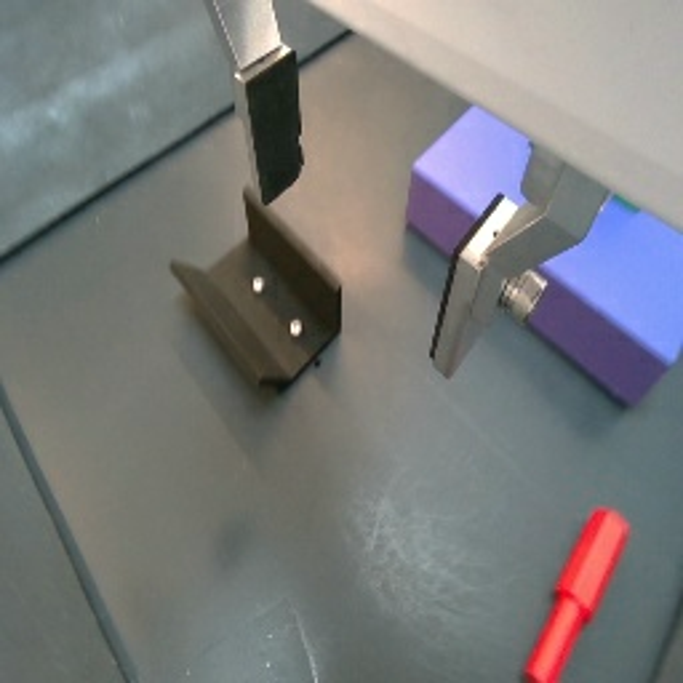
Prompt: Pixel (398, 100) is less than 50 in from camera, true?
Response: Yes.

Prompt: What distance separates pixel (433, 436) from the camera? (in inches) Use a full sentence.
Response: Pixel (433, 436) appears at a camera distance of 12.6 in.

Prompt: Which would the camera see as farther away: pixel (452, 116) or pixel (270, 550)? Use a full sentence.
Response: In terms of distance to the camera, between pixel (452, 116) and pixel (270, 550) the larger belongs to pixel (452, 116).

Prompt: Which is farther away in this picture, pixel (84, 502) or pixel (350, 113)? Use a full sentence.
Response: Of pixel (84, 502) and pixel (350, 113), the more remote from the camera is pixel (350, 113).

